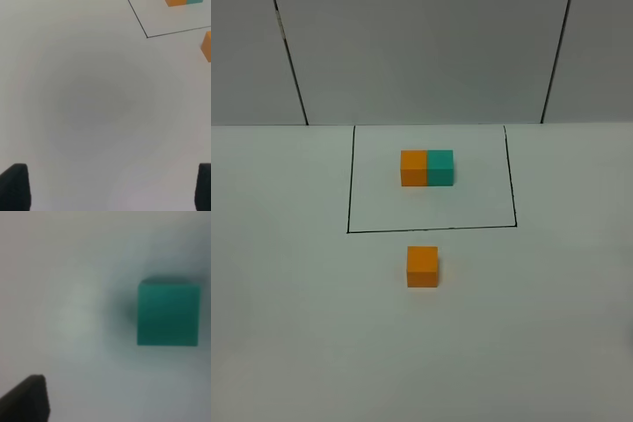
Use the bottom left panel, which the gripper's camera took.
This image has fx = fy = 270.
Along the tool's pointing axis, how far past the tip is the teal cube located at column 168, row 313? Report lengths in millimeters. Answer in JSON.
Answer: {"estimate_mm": 58}
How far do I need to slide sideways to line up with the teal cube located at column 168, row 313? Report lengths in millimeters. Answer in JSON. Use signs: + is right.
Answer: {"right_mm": 23}
